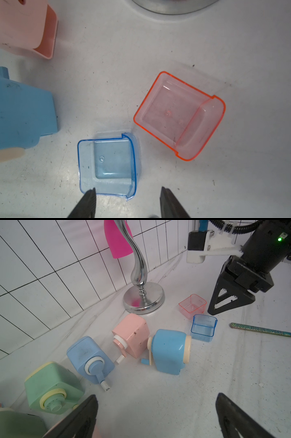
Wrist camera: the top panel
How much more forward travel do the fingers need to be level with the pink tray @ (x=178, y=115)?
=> Close to 0.072 metres.
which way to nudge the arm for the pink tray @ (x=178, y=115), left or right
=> Easy: right.
